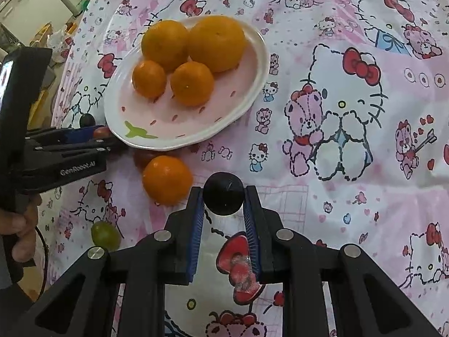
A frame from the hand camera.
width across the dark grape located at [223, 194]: 2cm
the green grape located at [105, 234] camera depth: 17cm
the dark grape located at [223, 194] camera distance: 11cm
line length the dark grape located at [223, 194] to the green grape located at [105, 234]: 14cm
